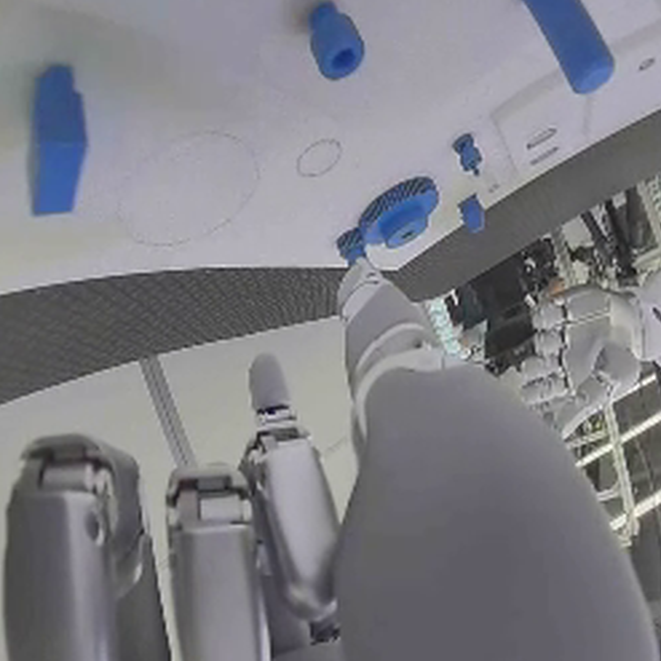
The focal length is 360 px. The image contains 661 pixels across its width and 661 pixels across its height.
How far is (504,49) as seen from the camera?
0.14 metres

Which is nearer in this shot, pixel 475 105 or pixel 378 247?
pixel 475 105

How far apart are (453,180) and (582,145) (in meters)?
0.13

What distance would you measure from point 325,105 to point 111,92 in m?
0.08

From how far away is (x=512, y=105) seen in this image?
0.19 metres

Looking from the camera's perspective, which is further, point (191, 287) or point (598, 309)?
point (598, 309)

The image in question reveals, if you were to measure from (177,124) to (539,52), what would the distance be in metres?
0.17

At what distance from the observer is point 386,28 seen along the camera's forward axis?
11.6 cm

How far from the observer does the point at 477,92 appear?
17.0 centimetres

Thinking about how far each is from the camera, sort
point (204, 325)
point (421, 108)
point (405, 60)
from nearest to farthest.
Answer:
point (405, 60) → point (421, 108) → point (204, 325)

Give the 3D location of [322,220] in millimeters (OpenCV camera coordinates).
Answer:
(-6, -58, 238)

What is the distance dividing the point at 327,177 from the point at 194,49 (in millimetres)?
107

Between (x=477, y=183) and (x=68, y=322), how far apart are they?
0.985ft

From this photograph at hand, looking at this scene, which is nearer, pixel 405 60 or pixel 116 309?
pixel 405 60

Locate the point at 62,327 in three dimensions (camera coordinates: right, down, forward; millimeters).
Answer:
(-151, -8, 178)

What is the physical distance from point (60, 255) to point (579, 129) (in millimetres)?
336

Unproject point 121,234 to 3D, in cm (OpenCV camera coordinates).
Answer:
(-8.9, -3.6, 14.4)

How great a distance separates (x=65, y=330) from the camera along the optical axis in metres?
0.18

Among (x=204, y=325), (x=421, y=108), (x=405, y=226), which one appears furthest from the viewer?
(x=204, y=325)

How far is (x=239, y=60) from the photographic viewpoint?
0.10m

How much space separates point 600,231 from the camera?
2.334 feet

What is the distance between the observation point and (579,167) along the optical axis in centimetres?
34.6

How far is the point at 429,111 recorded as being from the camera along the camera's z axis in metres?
0.17
